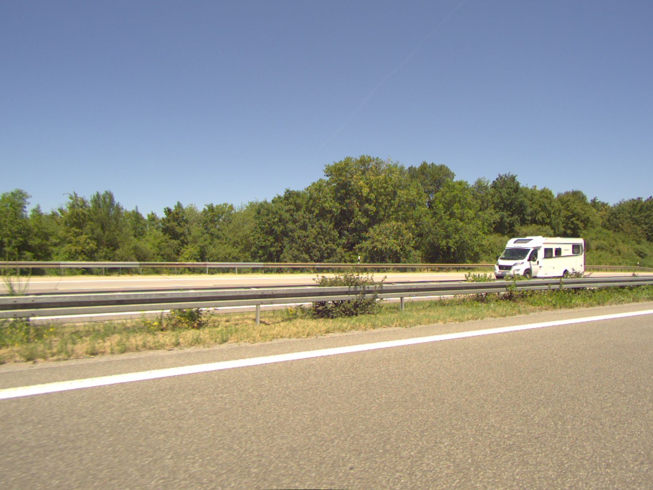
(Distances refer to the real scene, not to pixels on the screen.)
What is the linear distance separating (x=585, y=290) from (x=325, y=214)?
1440 inches

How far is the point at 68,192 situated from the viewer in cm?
5634

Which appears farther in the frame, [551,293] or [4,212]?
[4,212]

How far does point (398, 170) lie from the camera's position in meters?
55.9

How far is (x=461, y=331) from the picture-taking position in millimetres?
7588

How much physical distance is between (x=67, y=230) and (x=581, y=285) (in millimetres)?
59926

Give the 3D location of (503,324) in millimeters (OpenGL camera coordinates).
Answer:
(3617, -1574, -8392)

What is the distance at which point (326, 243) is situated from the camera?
4777 centimetres

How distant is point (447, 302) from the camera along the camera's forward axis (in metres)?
10.9

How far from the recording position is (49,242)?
180ft

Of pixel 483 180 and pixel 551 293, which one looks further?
pixel 483 180

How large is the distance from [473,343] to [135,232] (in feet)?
223

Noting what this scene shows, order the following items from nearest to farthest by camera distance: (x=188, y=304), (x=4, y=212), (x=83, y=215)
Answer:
(x=188, y=304), (x=4, y=212), (x=83, y=215)

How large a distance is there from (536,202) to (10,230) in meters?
71.3

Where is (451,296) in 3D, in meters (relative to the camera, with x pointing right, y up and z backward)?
(3.73, -1.50, -12.22)

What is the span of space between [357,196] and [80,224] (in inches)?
1551

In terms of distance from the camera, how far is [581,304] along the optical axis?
40.5ft

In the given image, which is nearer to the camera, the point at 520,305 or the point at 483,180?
the point at 520,305

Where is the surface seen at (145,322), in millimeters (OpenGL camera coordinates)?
(-3196, -1311, -6949)

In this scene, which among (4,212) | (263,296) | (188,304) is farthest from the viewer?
(4,212)

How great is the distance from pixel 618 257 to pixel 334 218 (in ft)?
147

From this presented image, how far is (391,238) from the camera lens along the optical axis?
4573 centimetres

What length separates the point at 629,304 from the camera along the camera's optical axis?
12.6 m
